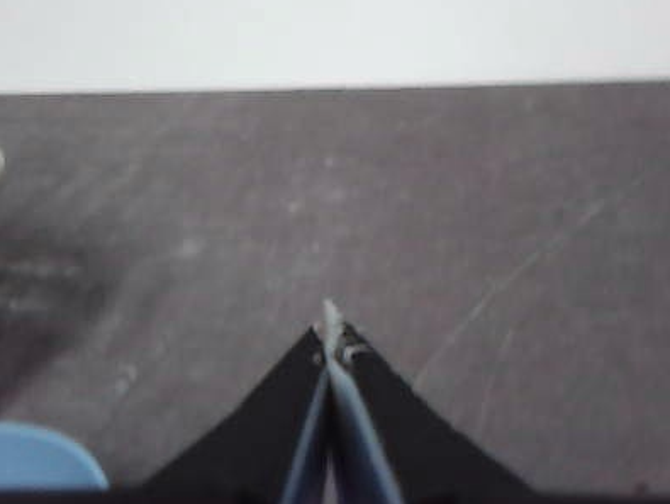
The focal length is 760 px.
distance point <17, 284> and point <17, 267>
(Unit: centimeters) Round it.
2 centimeters
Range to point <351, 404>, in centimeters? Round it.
10 centimeters
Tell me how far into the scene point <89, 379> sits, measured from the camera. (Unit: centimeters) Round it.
40 centimeters
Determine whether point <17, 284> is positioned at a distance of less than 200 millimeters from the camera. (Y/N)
N
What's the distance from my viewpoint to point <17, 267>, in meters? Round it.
0.51 meters
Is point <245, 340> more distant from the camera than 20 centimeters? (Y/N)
Y
